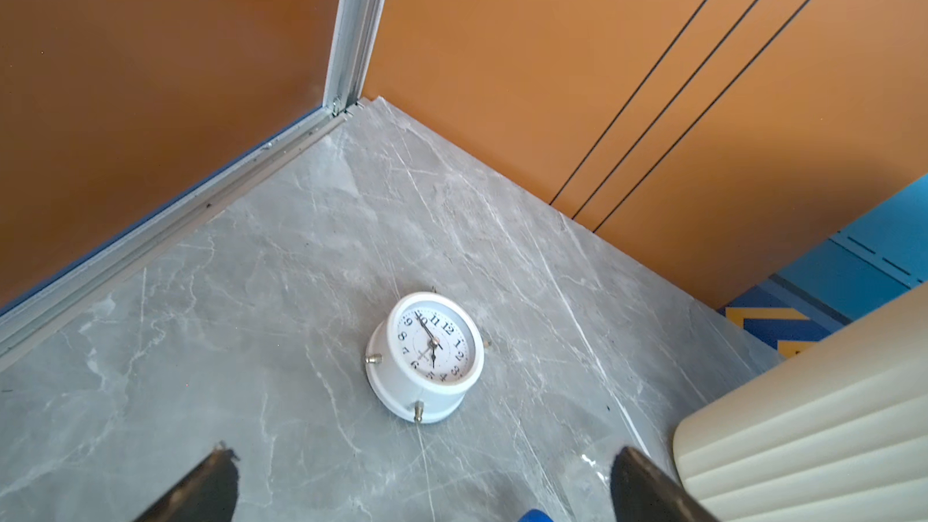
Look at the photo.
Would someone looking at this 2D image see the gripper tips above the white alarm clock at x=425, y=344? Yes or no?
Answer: No
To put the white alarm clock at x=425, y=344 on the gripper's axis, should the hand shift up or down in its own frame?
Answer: Down
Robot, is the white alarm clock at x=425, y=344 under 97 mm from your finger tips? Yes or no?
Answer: No
